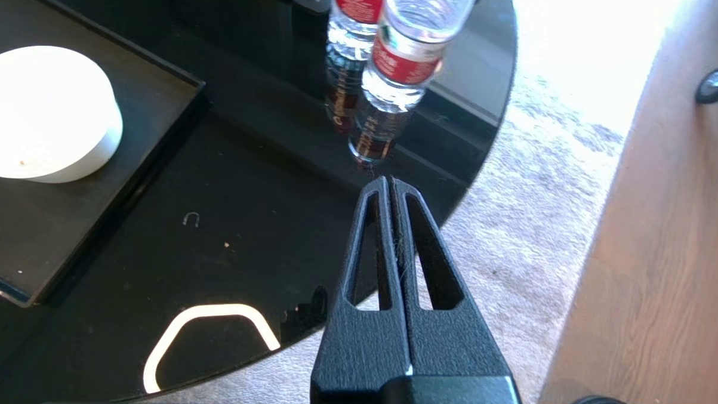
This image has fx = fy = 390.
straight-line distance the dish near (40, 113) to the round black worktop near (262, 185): 202 millimetres
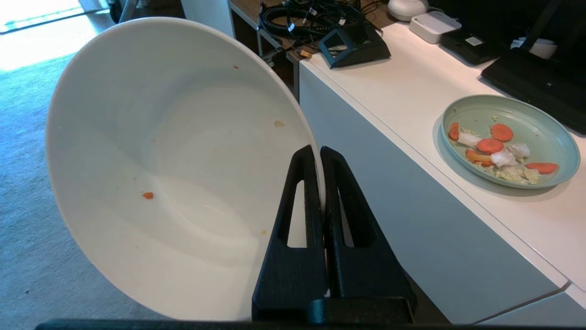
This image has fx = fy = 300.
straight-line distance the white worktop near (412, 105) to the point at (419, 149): 108 millimetres
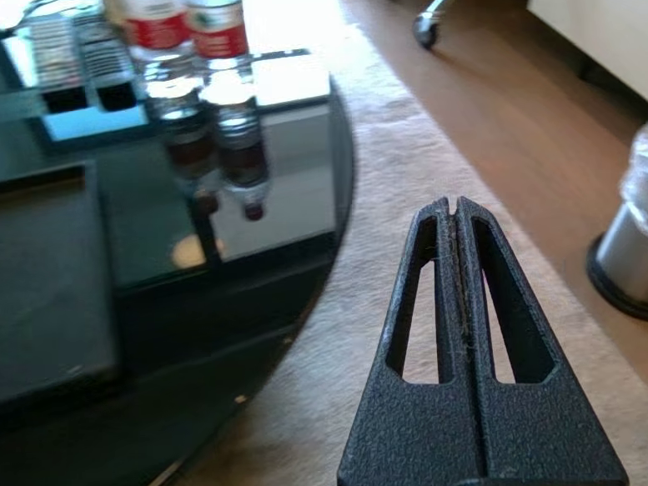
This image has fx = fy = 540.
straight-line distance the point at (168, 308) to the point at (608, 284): 849 millimetres
